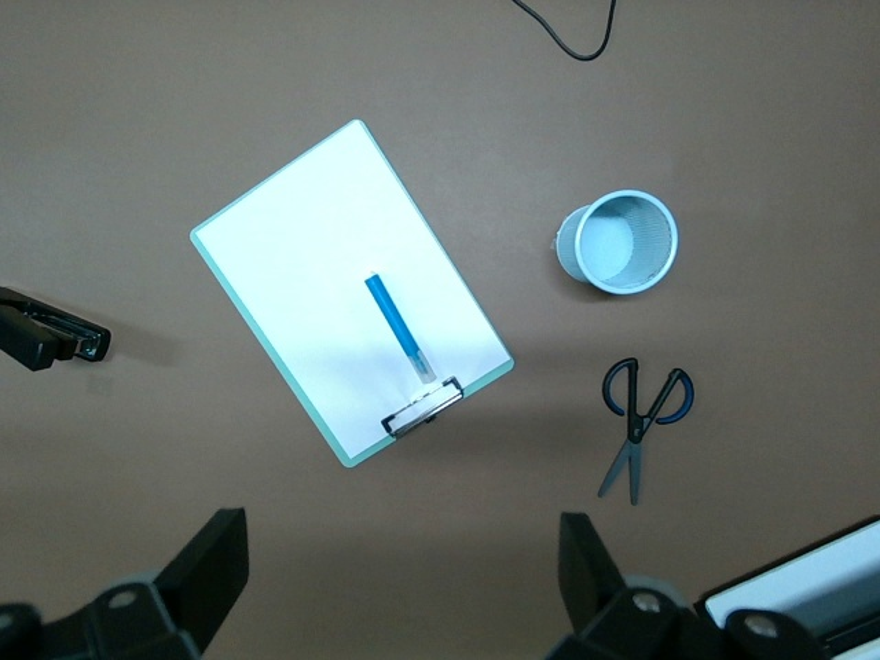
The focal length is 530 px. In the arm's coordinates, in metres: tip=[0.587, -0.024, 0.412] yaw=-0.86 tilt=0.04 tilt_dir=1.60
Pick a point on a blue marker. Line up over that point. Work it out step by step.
Blue marker: at (380, 294)
Where the gripper would land: (442, 353)
Offset right in the picture ≈ -0.064 m
Offset up in the picture ≈ 0.064 m
Picture right, in the arm's axes = (cos(yaw), sin(yaw)) = (cos(-0.86), sin(-0.86)) = (0.652, -0.758)
Picture up, in the arm's axes = (-sin(yaw), cos(yaw)) = (0.758, 0.652)
Move = offset right × picture right + offset up × picture up = -0.064 × (0.652, -0.758) + 0.064 × (0.758, 0.652) = (0.007, 0.090) m
Target = tip + move = (0.587, -0.024) + (0.007, 0.090) = (0.594, 0.066) m
Length of the move = √(0.007² + 0.090²) = 0.090 m
Lined up before moving (within 0.02 m)? 0.090 ≥ 0.02, so no
